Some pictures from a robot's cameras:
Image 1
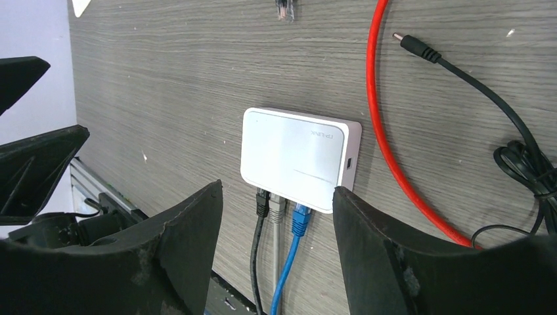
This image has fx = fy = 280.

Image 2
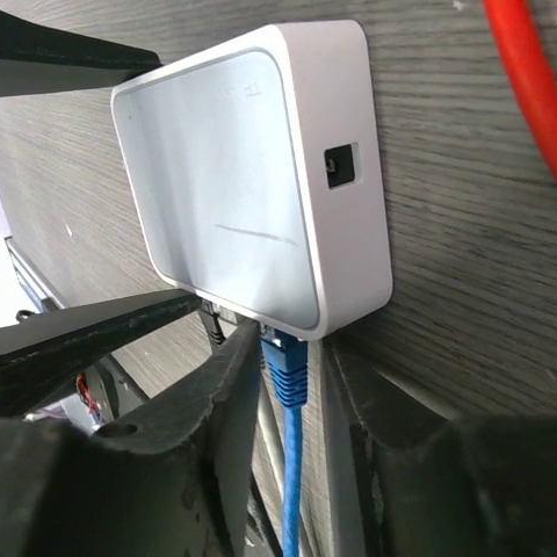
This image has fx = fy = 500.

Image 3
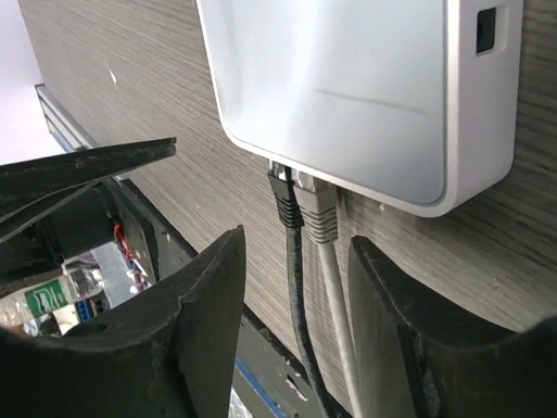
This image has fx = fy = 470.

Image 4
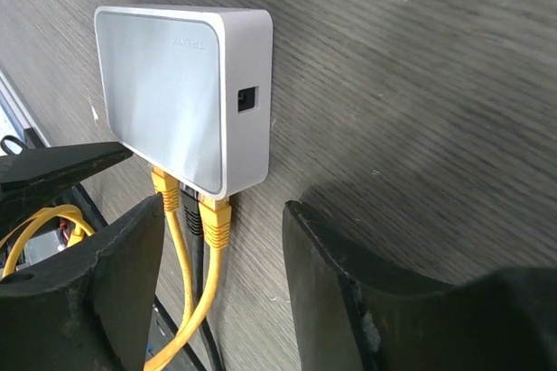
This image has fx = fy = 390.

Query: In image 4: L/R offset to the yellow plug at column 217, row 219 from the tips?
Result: 0.1 cm left
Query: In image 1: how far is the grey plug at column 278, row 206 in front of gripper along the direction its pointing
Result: 4.6 cm
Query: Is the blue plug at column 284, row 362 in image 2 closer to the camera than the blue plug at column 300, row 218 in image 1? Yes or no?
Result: Yes
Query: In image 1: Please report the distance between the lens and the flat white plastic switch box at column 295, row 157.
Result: 22.4 cm
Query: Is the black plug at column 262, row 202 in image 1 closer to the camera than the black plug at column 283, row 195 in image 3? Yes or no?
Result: No
